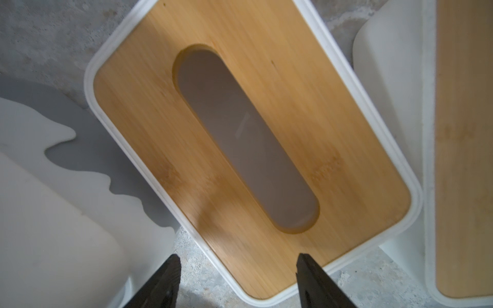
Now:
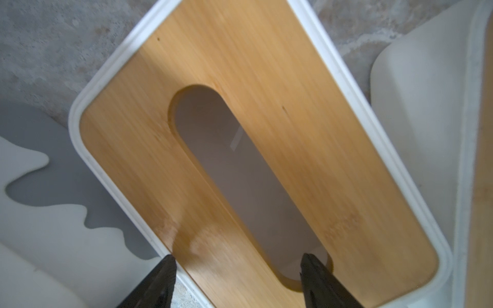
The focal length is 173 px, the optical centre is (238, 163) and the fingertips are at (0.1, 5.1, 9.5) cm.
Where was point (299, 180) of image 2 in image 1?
[287, 127]
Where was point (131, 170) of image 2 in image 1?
[139, 125]
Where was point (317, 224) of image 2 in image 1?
[304, 168]
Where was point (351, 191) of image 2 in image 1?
[332, 135]
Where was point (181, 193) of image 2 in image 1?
[183, 144]
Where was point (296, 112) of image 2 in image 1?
[283, 65]
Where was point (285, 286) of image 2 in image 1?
[276, 228]
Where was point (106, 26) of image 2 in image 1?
[113, 9]
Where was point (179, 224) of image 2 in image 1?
[182, 173]
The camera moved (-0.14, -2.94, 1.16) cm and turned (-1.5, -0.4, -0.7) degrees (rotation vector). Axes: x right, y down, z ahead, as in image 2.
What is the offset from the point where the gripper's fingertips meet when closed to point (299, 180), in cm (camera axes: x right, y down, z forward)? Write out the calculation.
Same point in image 1: (287, 127)
Lens distortion: small
Corrected for the turn = (287, 127) rotated by (1.5, 0.4, 0.7) degrees = (289, 123)
Shift in y = 123 − 180 = -57 px
Pixels from centre = 123 − 163 = -40 px
Depth = (focal length × move down − pixels from centre × move ahead) / shift = (173 × (-2.94) − (-40) × 1.16) / (-57) = (-508.62 − (-46.4)) / (-57) = -462.22 / (-57) = 8.1 cm
Right of the camera = (x − centre x) × depth / focal length = (299 − 238) × 8.1 / 173 = 2.9 cm
Down from the camera = (y − centre y) × depth / focal length = (180 − 163) × 8.1 / 173 = 0.8 cm
Offset = (right, down, depth) − fingertips = (2.9, 0.8, 8.1) − (0.1, 5.1, 9.5) = (2.8, -4.3, -1.4) cm
Between the fingers? no
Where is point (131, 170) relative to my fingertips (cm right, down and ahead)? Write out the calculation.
Same point in image 1: (139, 125)
Lens distortion: small
Corrected for the turn = (139, 125) rotated by (1.5, 0.4, 0.7) degrees = (140, 119)
Shift in y = 119 − 170 = -51 px
Pixels from centre = 119 − 163 = -44 px
Depth = (focal length × move down − pixels from centre × move ahead) / shift = (173 × (-2.94) − (-44) × 1.16) / (-51) = (-508.62 − (-51.04)) / (-51) = -457.58 / (-51) = 9.0 cm
Right of the camera = (x − centre x) × depth / focal length = (131 − 238) × 9.0 / 173 = -5.6 cm
Down from the camera = (y − centre y) × depth / focal length = (170 − 163) × 9.0 / 173 = 0.4 cm
Offset = (right, down, depth) − fingertips = (-5.6, 0.4, 9.0) − (0.1, 5.1, 9.5) = (-5.7, -4.7, -0.5) cm
Between the fingers? no
